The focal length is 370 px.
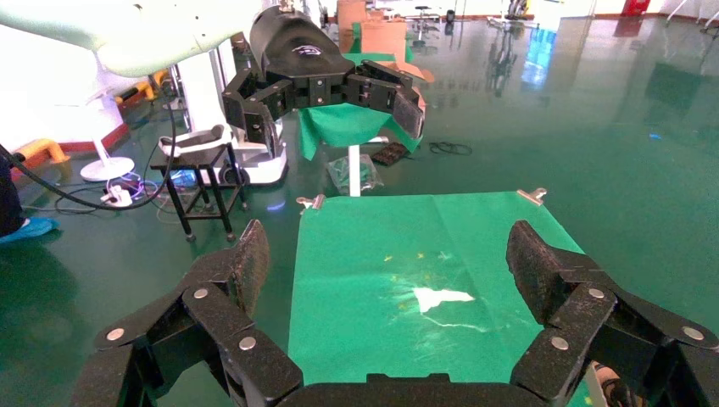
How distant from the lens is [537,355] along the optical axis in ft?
0.254

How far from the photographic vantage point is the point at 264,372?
7.5 cm

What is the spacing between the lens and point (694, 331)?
86mm

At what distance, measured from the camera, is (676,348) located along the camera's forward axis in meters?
0.083
